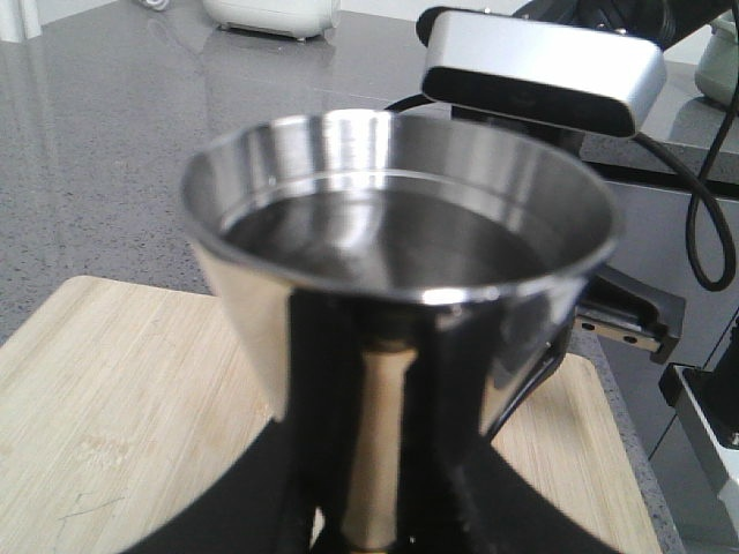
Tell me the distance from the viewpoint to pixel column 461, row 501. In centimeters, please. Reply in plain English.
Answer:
Measured from the camera, pixel column 461, row 501 is 6.9cm away.
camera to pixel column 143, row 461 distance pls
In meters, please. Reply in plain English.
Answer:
Relative to the camera, pixel column 143, row 461 sits at a depth of 0.214m.
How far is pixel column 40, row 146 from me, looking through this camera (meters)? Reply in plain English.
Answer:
The distance from the camera to pixel column 40, row 146 is 0.452m.
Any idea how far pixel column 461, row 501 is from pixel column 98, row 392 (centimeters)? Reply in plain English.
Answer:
The segment joining pixel column 461, row 501 and pixel column 98, row 392 has a length of 21.0cm.
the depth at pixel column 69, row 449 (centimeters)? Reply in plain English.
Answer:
The distance from the camera to pixel column 69, row 449 is 21.3cm.
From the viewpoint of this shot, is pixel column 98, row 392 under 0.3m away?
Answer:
Yes.
